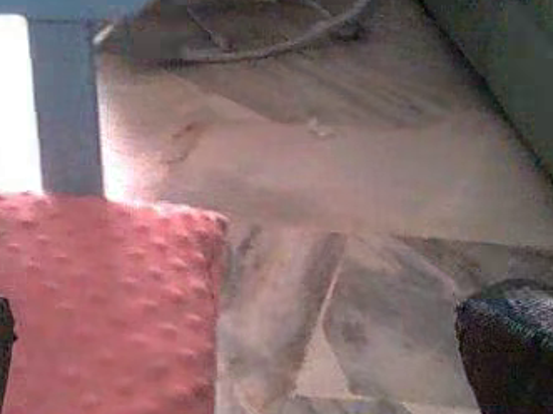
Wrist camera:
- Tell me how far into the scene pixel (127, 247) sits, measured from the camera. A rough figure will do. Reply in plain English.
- 40 cm, roughly.
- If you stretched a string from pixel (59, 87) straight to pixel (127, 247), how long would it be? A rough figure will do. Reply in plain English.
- About 13 cm.
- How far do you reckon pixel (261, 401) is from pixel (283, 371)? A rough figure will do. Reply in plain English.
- 5 cm
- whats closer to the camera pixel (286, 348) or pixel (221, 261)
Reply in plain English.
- Should be pixel (221, 261).
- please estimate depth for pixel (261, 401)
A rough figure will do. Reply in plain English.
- 74 cm, roughly.
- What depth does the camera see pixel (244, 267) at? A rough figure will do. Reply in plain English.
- Around 90 cm.
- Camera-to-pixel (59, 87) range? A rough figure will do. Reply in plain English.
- Roughly 45 cm.
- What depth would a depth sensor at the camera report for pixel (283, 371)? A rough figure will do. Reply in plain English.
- Roughly 78 cm from the viewpoint.
